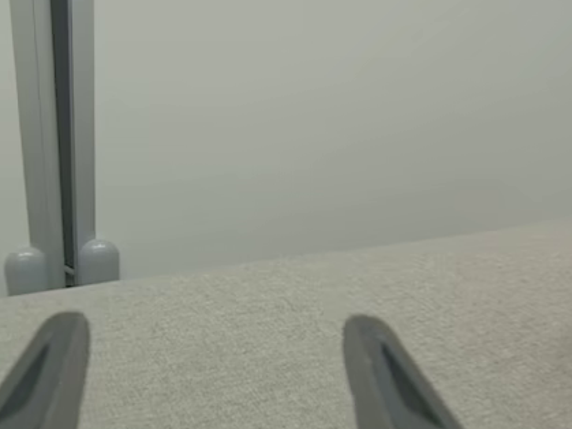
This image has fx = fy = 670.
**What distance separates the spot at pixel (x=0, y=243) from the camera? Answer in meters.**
Around 0.605 m.

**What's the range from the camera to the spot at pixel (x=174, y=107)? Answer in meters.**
I'd say 0.630 m.

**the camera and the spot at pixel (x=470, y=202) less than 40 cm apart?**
No.

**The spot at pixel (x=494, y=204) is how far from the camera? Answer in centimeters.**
Looks like 85.6 cm.

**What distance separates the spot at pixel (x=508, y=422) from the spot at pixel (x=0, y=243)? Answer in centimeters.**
49.4 cm

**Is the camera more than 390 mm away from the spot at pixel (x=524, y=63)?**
Yes.

